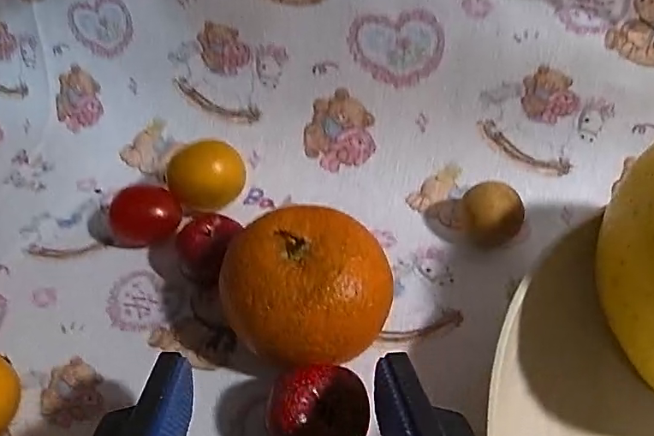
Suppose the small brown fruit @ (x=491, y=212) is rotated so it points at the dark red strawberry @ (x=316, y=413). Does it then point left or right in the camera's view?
Left.

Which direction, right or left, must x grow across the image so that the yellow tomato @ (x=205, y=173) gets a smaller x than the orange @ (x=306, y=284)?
Right.

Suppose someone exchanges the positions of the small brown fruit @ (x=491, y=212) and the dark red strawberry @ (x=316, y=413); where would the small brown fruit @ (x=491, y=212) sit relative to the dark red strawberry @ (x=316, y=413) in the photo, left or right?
Left.

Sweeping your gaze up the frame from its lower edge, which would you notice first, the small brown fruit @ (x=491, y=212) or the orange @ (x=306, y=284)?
The orange.

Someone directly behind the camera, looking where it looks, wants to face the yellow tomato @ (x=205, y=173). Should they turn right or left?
Left.

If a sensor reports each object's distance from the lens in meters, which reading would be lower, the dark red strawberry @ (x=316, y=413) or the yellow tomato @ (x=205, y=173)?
The dark red strawberry.

